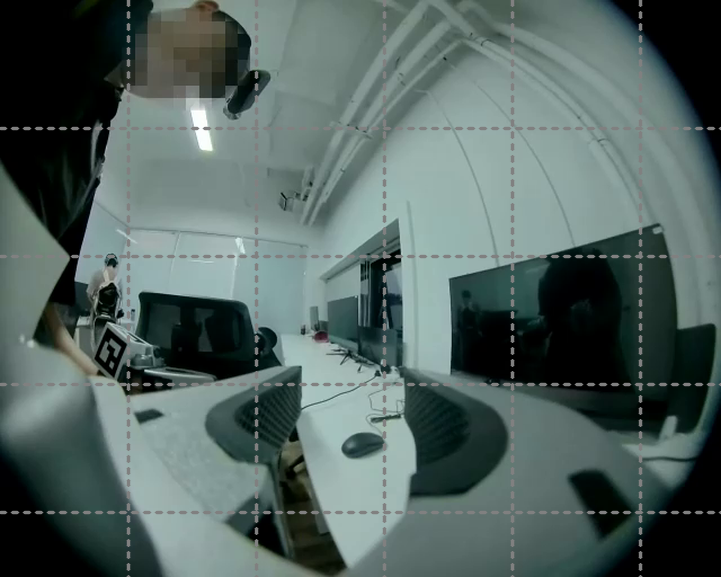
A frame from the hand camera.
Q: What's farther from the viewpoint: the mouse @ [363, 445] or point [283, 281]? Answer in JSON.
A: {"answer": "point [283, 281]"}
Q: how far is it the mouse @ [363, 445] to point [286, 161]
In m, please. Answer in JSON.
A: {"answer_m": 3.506}
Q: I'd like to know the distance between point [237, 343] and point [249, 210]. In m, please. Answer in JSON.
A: {"answer_m": 3.067}
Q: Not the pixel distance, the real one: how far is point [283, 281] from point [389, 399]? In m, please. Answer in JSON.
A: {"answer_m": 2.552}
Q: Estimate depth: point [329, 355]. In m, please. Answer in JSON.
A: {"answer_m": 1.337}
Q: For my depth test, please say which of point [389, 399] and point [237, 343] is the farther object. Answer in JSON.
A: {"answer": "point [389, 399]"}
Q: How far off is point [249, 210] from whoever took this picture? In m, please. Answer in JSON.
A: {"answer_m": 2.574}
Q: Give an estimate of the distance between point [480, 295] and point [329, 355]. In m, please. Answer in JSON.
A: {"answer_m": 1.196}
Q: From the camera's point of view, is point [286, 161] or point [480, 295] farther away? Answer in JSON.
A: {"answer": "point [286, 161]"}
